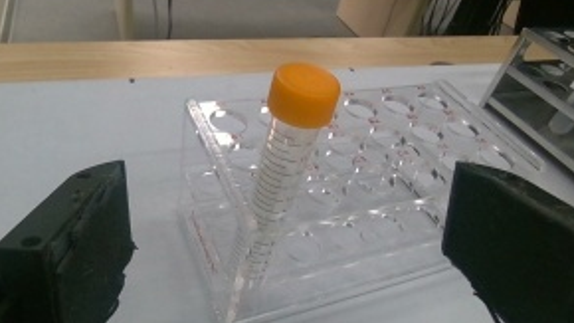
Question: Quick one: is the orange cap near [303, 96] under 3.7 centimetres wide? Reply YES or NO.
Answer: YES

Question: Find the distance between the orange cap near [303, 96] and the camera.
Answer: roughly 12.3 centimetres

